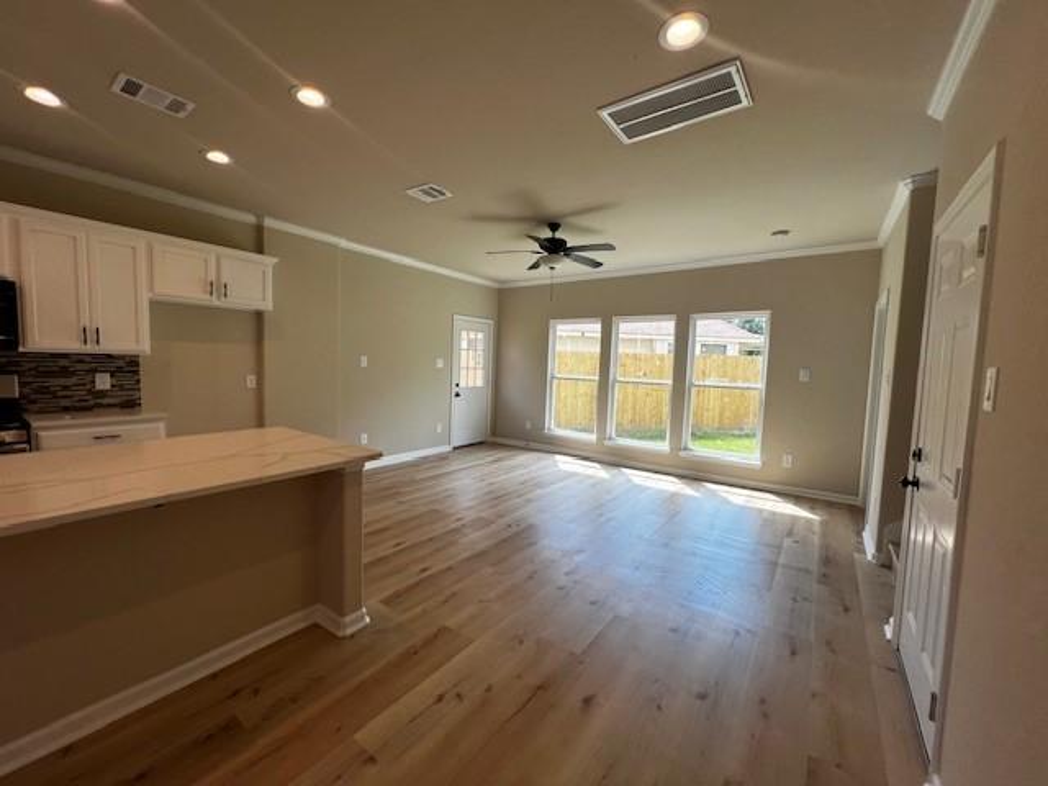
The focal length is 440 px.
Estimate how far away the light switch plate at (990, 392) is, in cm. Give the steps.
Opposite edges: (992, 366), (987, 412)
Physical size ~ 13.8 cm
Size in pixels = sqrt((992 - 987)**2 + (412 - 366)**2) = 46 px
Distance from the camera = focal length * physical size / size in pixels = 440 * 13.8 / 46 = 132.0 cm
